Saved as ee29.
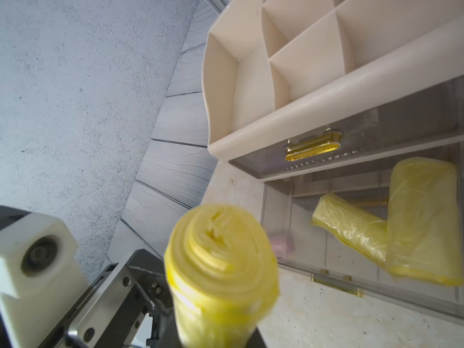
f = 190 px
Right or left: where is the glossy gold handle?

Right

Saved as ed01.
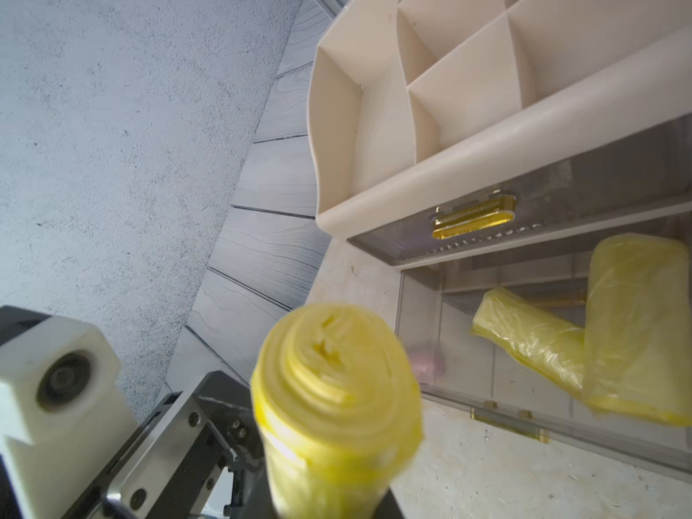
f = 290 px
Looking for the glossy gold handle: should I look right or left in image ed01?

Right

